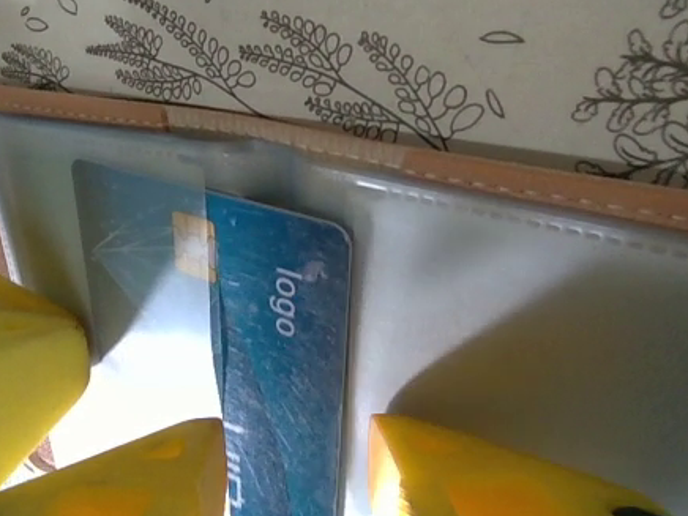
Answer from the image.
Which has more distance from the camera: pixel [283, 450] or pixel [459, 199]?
pixel [283, 450]
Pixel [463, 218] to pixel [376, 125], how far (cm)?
1.8
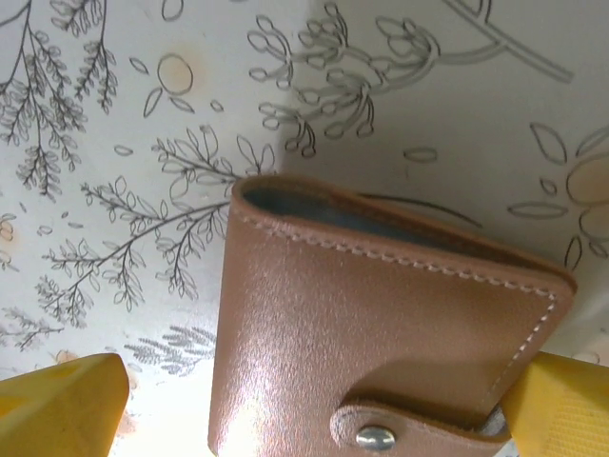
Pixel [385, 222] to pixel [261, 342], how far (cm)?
3.9
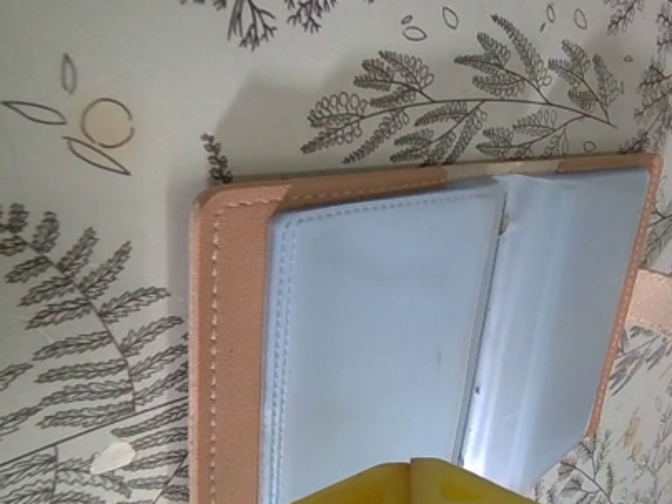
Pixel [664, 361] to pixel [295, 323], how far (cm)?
21.8
